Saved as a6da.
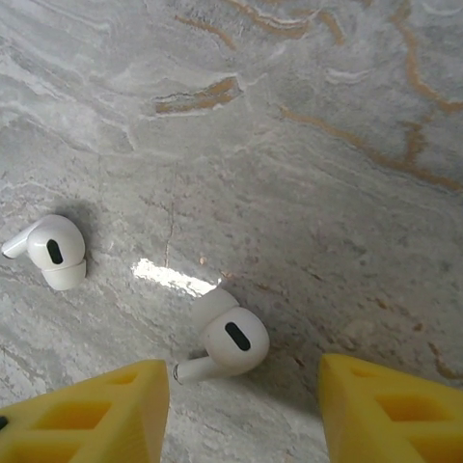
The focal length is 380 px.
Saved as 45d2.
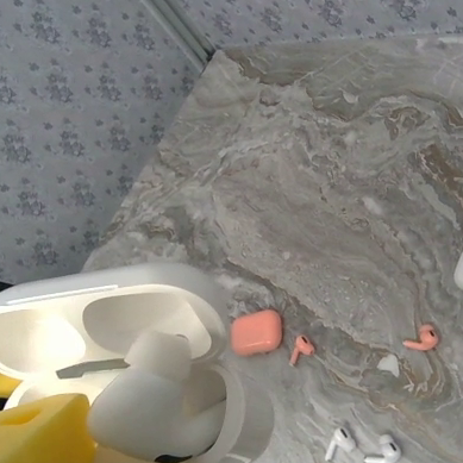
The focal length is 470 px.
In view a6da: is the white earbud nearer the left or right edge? Left
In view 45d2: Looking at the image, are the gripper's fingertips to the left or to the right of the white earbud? Left
